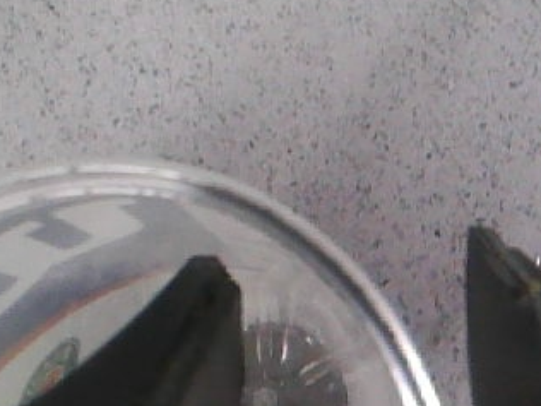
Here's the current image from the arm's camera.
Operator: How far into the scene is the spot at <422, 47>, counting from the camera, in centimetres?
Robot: about 32.8 cm
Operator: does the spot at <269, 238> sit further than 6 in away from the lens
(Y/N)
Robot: Y
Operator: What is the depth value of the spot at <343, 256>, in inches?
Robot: about 12.2 in
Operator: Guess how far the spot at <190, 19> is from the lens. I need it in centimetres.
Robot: about 34.2 cm
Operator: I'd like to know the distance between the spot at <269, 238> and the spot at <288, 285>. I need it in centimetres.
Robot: about 1.9 cm
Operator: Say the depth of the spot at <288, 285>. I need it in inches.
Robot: about 12.0 in
